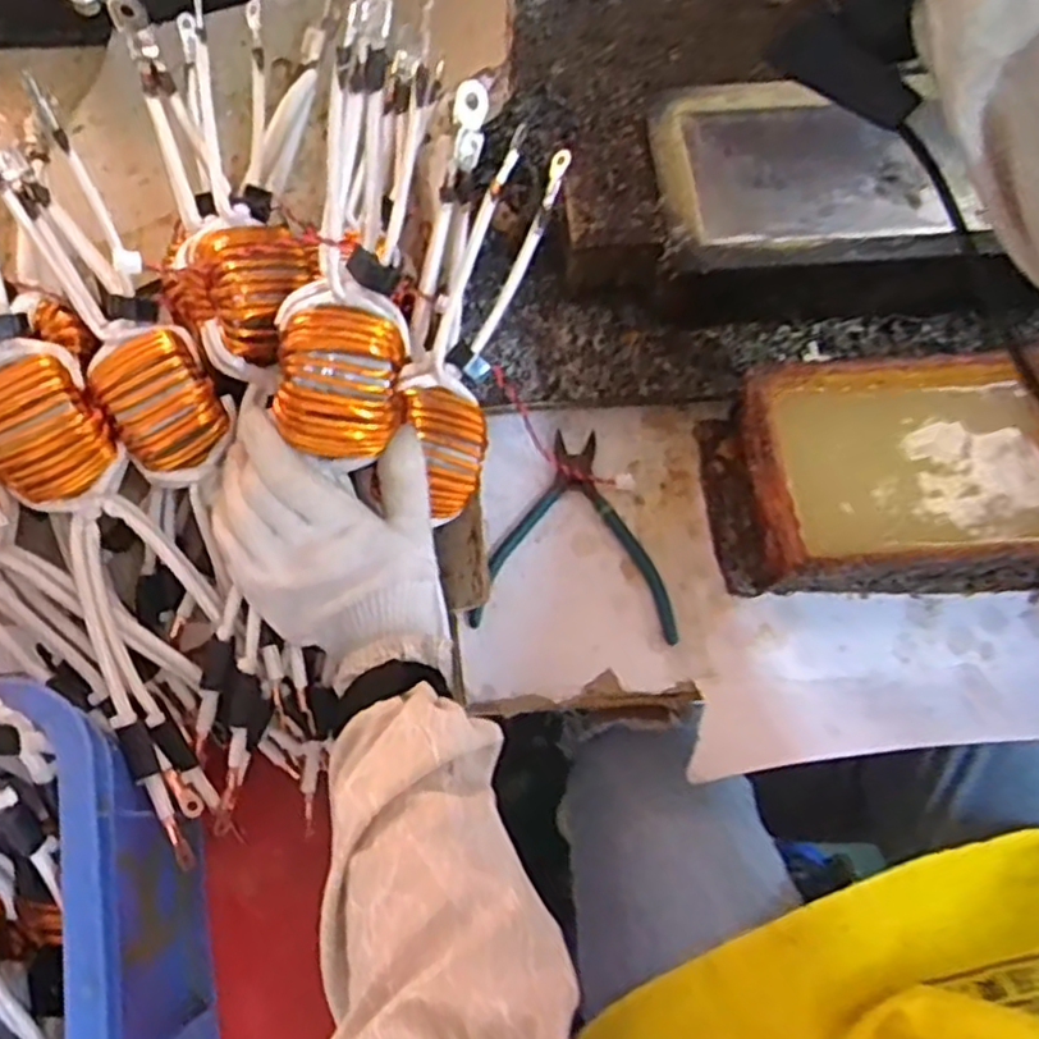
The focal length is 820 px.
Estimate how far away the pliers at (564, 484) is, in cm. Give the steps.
Edge pixels: (557, 431), (676, 644)
Physical size across the view ≈ 15.8 cm
Size in the image = √((676 - 557)² + (644 - 431)²) = 244 px
Depth = focal length × physical size / size in the image = 820 × 15.8 / 244 = 53.1 cm
